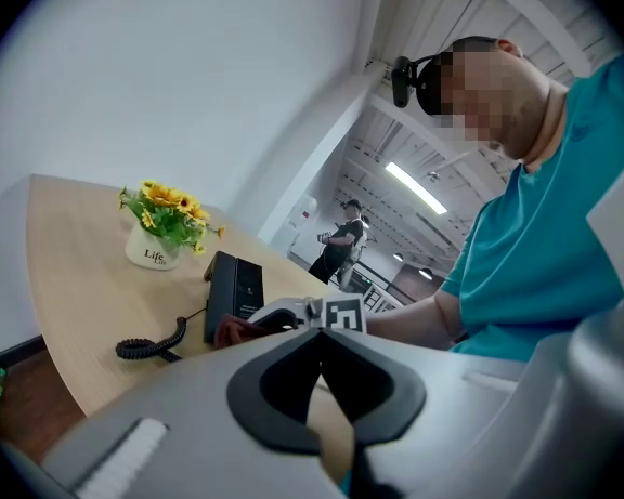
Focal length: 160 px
point-to-point distance the phone at (x=234, y=292)–the cloth at (x=230, y=331) (millimetres): 112
camera-to-phone at (x=234, y=292) distance (millimetres): 286
greater camera distance (the cloth at (x=230, y=331), the point at (x=374, y=218)): point at (x=374, y=218)
further back: the point at (x=185, y=197) or the point at (x=230, y=152): point at (x=230, y=152)
